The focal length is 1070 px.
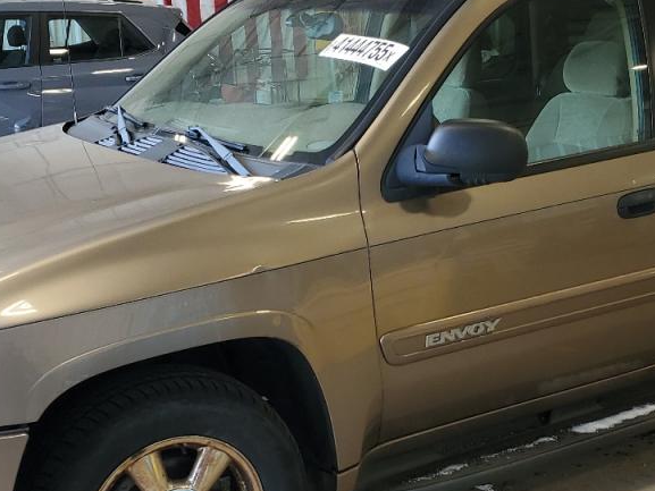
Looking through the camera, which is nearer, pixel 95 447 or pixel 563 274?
pixel 95 447

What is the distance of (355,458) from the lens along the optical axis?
2.93 meters

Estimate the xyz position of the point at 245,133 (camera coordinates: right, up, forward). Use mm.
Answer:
(-241, 329, 3168)

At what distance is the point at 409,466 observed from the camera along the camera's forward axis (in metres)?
3.03

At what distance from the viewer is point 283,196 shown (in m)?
2.76

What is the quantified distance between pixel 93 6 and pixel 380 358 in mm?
6542

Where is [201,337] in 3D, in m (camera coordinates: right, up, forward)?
(-0.31, -0.23, 2.60)

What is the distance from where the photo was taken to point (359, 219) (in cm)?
282

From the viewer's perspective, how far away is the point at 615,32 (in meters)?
3.40

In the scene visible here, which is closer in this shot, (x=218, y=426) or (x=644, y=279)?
(x=218, y=426)

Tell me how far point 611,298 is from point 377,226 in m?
0.91

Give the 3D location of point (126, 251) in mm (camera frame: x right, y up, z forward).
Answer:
(-478, -15, 2544)

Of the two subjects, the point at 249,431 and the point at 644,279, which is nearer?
the point at 249,431

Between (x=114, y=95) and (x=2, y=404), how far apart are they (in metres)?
6.55

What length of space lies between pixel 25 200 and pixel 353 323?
0.94 metres

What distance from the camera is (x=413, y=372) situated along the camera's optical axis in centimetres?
297

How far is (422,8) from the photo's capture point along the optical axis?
319 cm

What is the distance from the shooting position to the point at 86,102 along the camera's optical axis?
8549mm

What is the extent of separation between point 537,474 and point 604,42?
153cm

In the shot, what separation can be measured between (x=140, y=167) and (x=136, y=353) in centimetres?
74

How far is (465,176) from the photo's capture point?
9.12 feet
